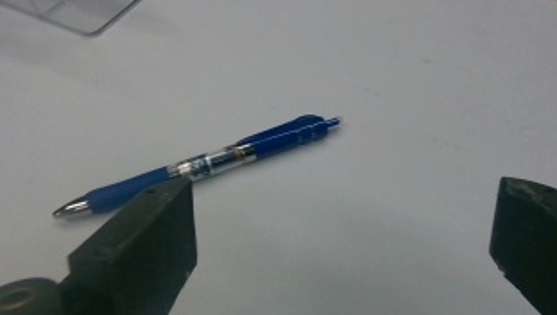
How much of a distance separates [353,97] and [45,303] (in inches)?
8.03

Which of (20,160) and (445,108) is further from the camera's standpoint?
(445,108)

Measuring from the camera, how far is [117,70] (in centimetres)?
24.9

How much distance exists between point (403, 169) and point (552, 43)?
167mm

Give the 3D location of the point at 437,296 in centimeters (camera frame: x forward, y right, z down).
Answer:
(16.7, 7.2, 6.3)

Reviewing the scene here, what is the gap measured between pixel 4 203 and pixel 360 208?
17.4 cm

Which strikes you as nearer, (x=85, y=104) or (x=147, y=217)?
(x=147, y=217)

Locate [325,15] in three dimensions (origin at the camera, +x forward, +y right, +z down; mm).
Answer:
(282, 34, -102)

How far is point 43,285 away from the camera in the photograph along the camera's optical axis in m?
0.06

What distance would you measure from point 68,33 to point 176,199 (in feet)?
0.77

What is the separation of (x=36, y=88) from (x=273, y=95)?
139mm

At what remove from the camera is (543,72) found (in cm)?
25.1

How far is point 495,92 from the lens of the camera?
0.24 m

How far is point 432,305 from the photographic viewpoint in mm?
165

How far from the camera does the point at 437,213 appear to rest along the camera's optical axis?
0.19 meters

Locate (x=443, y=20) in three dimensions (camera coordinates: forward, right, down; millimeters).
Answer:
(280, 121, -100)

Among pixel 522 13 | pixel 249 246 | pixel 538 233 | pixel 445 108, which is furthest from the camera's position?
pixel 522 13

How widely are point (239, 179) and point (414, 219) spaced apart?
0.09m

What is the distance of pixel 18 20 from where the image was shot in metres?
0.28

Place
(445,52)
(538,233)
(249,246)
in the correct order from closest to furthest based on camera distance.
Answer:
(538,233) < (249,246) < (445,52)

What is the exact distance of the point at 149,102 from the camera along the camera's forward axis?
23.4 cm

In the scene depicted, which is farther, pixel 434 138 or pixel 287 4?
pixel 287 4

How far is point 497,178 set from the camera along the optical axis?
0.20 meters
